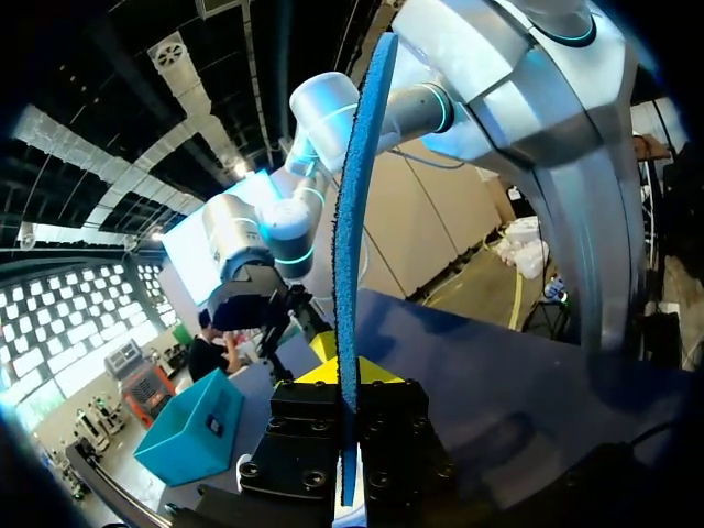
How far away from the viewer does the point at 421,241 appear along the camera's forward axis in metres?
2.391

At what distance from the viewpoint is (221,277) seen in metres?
0.311

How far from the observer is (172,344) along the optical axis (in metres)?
4.451

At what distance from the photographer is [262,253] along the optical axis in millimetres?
330

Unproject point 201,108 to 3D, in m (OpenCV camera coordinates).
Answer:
(-3.023, -3.281, 3.150)

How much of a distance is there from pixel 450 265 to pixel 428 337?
2242mm

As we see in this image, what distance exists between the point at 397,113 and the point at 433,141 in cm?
19.9

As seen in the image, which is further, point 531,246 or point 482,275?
point 482,275

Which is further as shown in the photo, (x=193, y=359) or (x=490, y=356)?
(x=193, y=359)

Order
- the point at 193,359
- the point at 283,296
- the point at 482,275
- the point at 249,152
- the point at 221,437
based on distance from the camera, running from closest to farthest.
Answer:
the point at 283,296 → the point at 221,437 → the point at 193,359 → the point at 482,275 → the point at 249,152

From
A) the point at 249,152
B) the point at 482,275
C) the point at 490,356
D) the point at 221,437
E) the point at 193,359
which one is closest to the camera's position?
the point at 490,356

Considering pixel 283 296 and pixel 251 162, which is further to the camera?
pixel 251 162

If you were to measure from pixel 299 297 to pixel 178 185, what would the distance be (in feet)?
20.250

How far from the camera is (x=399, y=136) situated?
1.203 feet

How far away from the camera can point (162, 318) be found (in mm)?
4805

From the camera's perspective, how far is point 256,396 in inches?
25.04

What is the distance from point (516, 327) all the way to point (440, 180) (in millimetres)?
1808

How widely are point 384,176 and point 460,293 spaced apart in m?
1.376

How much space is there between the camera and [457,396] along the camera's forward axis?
285 mm

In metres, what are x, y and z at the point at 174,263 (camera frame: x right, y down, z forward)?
(-1.378, -0.046, 1.444)

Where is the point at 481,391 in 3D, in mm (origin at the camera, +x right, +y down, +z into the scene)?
(190, 177, 265)

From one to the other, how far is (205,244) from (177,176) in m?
4.555

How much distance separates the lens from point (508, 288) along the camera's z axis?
155.0cm
